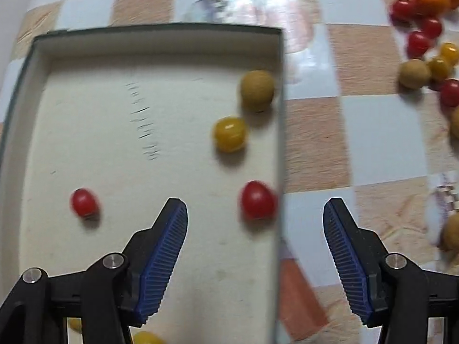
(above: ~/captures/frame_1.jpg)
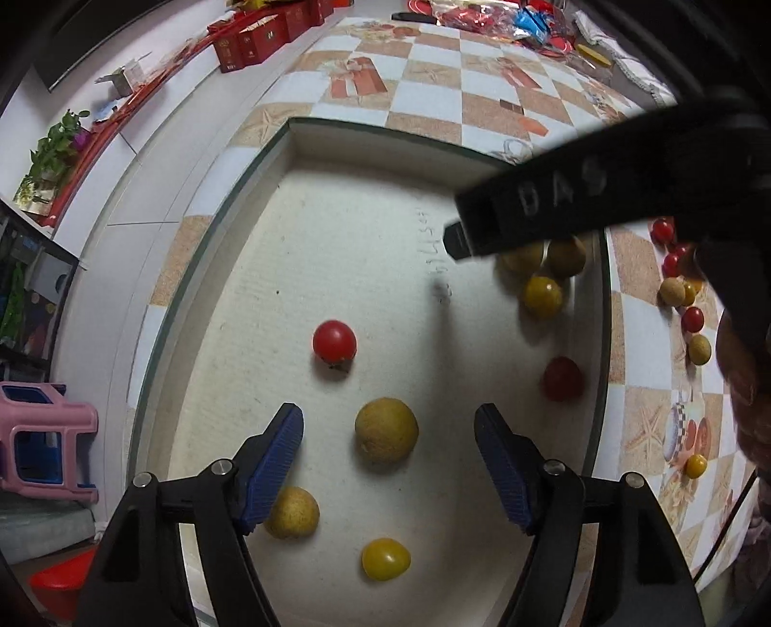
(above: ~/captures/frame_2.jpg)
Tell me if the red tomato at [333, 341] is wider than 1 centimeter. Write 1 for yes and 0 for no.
1
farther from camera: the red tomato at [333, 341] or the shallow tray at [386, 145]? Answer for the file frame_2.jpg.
shallow tray
